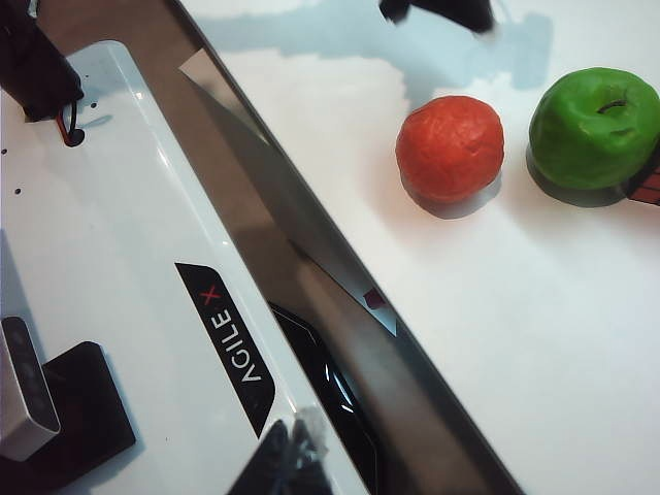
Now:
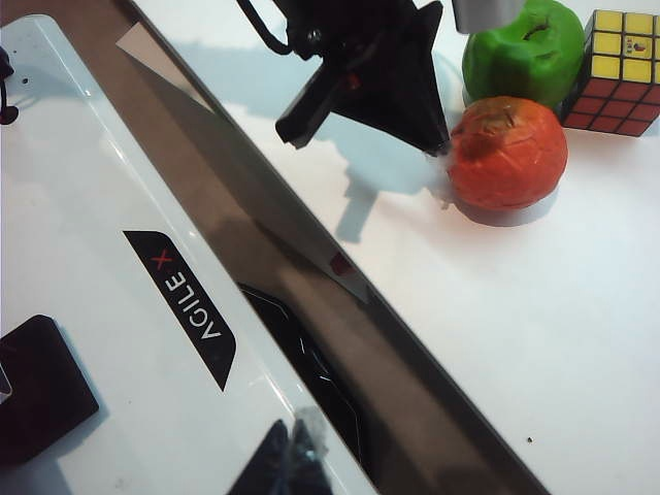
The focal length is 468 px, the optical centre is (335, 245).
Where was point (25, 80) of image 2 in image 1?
[93, 105]
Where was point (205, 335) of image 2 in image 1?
[246, 378]
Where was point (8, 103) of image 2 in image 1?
[76, 126]
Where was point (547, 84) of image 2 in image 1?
[620, 159]
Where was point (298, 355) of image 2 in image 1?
[323, 386]
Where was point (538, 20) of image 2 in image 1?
[615, 94]
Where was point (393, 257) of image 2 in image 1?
[442, 318]
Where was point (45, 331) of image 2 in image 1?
[92, 358]
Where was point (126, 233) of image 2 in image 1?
[177, 265]
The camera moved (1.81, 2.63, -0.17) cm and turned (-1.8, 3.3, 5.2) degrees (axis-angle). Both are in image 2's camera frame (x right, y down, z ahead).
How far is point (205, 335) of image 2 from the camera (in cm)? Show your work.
Match in image 1: (246, 378)
Lens distortion: small
Corrected for the turn = (246, 378) rotated by (1.8, -3.3, -5.2) degrees = (231, 372)
Parallax in y = 372 - 335 = 37 px
Pixels from centre = 372 - 245 = 127 px
Depth = (focal length * move down - pixels from centre * move ahead) / parallax = (468 * 2.63 - 127 * (-0.17)) / 37 = (1230.84 - (-21.59)) / 37 = 1252.43 / 37 = 33.8 cm
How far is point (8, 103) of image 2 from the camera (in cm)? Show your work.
Match in image 1: (76, 126)
Lens distortion: small
Corrected for the turn = (76, 126) rotated by (1.8, -3.3, -5.2) degrees = (26, 132)
Parallax in y = 132 - 103 = 29 px
Pixels from centre = 132 - 245 = -113 px
Depth = (focal length * move down - pixels from centre * move ahead) / parallax = (468 * 2.63 - (-113) * (-0.17)) / 29 = (1230.84 - 19.21) / 29 = 1211.63 / 29 = 41.8 cm
